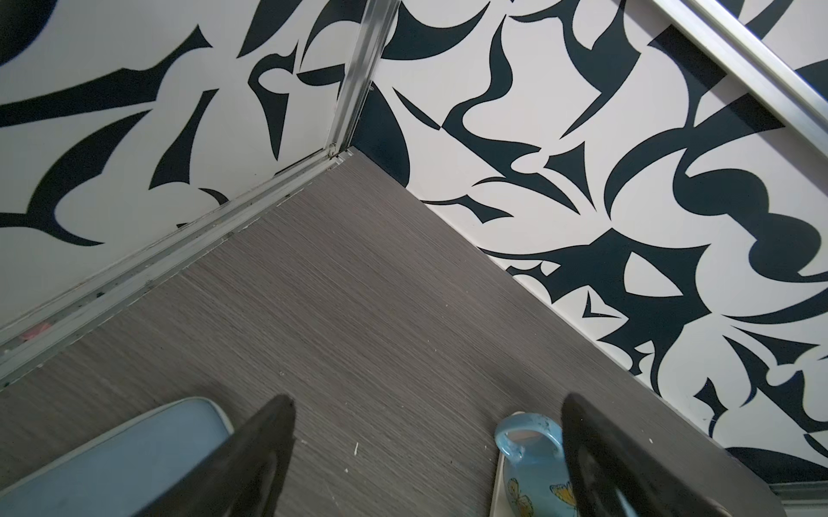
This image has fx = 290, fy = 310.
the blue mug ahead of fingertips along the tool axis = 4 inches
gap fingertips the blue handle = 10 inches
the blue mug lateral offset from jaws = Right by 5 inches
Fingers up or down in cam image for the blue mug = Down
